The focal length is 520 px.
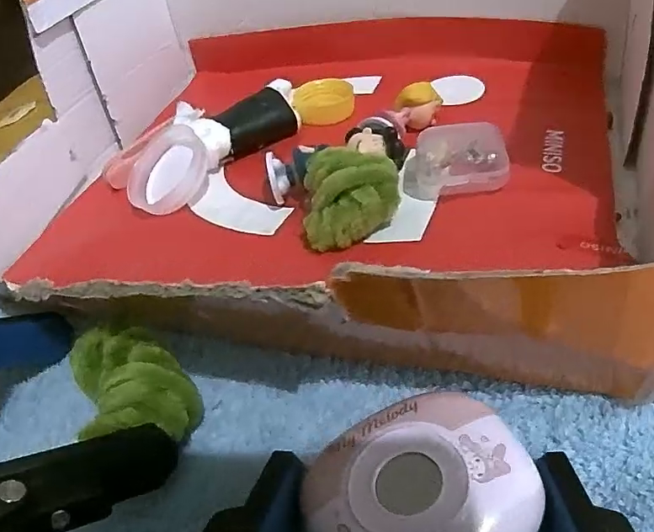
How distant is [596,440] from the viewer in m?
0.113

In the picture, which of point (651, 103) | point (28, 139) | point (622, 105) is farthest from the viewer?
point (28, 139)

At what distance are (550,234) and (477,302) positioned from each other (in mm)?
78

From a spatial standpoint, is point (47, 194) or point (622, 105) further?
point (47, 194)

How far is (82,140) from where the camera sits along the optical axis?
0.265m

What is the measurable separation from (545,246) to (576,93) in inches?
4.77

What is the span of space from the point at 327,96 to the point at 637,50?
0.145 m

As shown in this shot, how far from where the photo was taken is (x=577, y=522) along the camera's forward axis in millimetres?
78

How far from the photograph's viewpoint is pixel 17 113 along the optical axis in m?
0.467

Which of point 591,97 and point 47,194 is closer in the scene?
point 591,97

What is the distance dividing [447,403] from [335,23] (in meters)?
0.244

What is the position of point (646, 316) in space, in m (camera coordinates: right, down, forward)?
(0.064, 0.009, 0.090)

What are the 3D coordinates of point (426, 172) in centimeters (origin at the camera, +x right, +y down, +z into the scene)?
(3.4, -3.4, 18.0)

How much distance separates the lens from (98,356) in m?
0.145

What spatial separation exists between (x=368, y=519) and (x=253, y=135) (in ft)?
0.609

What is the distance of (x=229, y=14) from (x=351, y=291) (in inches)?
10.66

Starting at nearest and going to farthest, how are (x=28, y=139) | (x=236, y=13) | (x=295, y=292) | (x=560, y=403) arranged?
(x=295, y=292)
(x=560, y=403)
(x=28, y=139)
(x=236, y=13)

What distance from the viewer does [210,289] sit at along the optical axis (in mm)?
105

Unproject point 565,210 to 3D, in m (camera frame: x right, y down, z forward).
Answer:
(0.080, -0.021, 0.165)

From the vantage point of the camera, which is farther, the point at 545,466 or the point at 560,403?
the point at 560,403

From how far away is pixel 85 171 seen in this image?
26.8 centimetres

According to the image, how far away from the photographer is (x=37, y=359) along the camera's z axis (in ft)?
0.562

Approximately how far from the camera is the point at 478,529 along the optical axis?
0.280 ft
